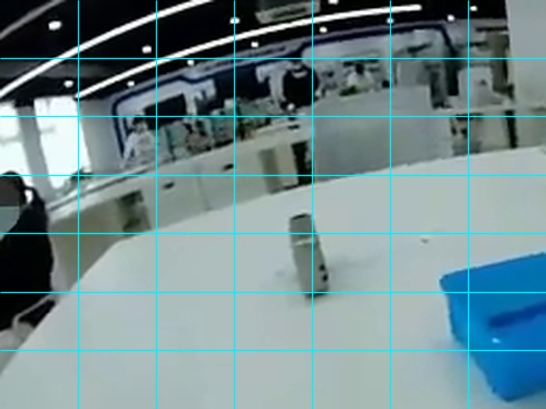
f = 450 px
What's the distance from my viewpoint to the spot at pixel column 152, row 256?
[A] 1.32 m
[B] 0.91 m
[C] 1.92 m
B
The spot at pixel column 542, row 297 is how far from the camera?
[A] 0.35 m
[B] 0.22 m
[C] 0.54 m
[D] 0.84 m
A
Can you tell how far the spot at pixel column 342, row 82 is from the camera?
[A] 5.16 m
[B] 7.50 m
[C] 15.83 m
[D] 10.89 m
A
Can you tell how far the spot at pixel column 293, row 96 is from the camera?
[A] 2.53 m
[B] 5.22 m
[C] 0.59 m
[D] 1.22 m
B
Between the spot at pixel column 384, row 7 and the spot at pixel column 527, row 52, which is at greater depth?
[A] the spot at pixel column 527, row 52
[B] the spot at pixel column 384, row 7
B
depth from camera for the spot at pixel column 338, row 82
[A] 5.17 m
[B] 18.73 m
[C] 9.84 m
A
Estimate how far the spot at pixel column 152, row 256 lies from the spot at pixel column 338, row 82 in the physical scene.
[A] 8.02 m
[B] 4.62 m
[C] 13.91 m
B
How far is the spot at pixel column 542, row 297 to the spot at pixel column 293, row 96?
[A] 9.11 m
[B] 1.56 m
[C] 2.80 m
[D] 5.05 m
D
